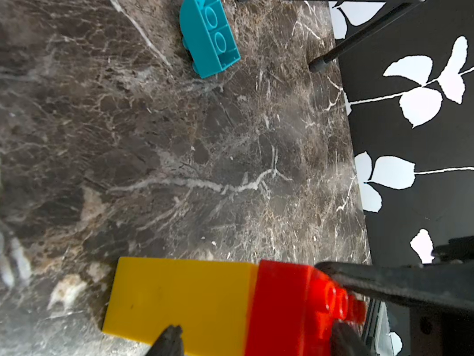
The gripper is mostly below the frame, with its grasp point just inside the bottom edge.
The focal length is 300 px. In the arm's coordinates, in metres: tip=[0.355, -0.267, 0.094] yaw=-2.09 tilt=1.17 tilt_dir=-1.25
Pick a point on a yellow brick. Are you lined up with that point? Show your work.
Yellow brick: pixel (182, 305)
Going straight down, the gripper lands at: (251, 336)
Offset right in the image ≈ 0.000 m
Offset up in the image ≈ 0.007 m
Image right, in the arm's axes = (cos(yaw), sin(yaw)) = (cos(-2.09), sin(-2.09)) = (-0.496, -0.868)
Image up, in the arm's axes = (-sin(yaw), cos(yaw)) = (0.868, -0.496)
Move = offset right × image right + offset up × image up = 0.000 × (-0.496, -0.868) + 0.007 × (0.868, -0.496) = (0.006, -0.003) m
New position = tip + move = (0.355, -0.267) + (0.006, -0.003) = (0.361, -0.270) m
Distance to move = √(0.006² + (-0.003)²) = 0.007 m
Lined up (within 0.02 m)? 0.007 < 0.02, so yes
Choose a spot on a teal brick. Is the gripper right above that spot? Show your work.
Teal brick: pixel (208, 32)
Going straight down, the gripper lands at: (251, 336)
Offset right in the image ≈ 0.044 m, after correcting for the viewing angle (in raw pixels, the point is left of the landing spot)
Offset up in the image ≈ 0.168 m
Image right, in the arm's axes = (cos(yaw), sin(yaw)) = (cos(-2.09), sin(-2.09)) = (-0.496, -0.868)
Image up, in the arm's axes = (-sin(yaw), cos(yaw)) = (0.868, -0.496)
Move = offset right × image right + offset up × image up = 0.044 × (-0.496, -0.868) + 0.168 × (0.868, -0.496) = (0.124, -0.122) m
New position = tip + move = (0.355, -0.267) + (0.124, -0.122) = (0.479, -0.389) m
Distance to move = √(0.124² + (-0.122)²) = 0.174 m
Lined up (within 0.02 m)? 0.174 ≥ 0.02, so no
